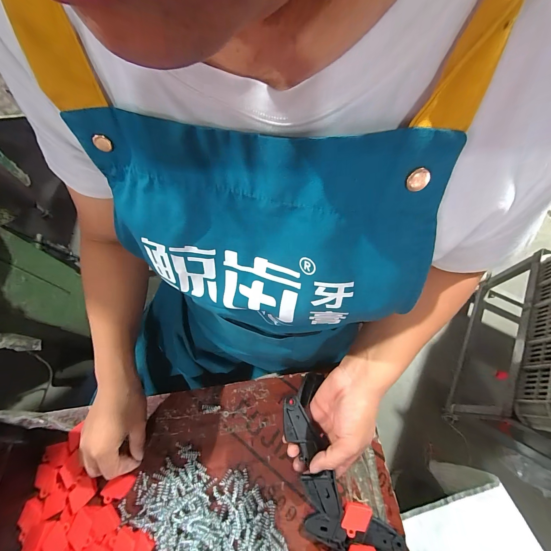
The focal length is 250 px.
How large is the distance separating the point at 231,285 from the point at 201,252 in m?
0.039

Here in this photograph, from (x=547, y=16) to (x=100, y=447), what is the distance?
1.587 ft

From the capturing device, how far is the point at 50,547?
12.86 inches

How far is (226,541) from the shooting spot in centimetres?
33.4

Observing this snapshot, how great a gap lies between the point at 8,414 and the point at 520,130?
2.248 feet

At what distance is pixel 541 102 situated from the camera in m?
0.112

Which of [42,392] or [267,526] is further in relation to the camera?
[42,392]

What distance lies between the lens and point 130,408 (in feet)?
1.078

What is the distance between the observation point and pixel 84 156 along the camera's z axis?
0.735 ft

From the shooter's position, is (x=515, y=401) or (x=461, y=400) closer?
(x=515, y=401)

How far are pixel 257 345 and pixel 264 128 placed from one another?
276mm

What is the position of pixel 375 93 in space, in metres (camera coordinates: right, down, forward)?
(0.049, -0.089, 0.125)

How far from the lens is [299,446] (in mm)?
297

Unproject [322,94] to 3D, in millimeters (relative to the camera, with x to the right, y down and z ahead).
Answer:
(23, -90, 126)

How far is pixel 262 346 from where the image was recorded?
1.164ft

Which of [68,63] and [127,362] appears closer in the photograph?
[68,63]

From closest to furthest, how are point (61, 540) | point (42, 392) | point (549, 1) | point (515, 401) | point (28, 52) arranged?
point (549, 1), point (28, 52), point (61, 540), point (515, 401), point (42, 392)

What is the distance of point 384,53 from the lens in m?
0.116

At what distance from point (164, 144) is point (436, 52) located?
15.8cm

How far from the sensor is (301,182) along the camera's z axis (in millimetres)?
152

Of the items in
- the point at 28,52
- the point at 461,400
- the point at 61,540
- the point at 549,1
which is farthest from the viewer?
the point at 461,400

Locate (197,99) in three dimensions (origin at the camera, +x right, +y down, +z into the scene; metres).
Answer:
(-0.047, -0.107, 0.155)

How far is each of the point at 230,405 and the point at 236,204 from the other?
13.65 inches
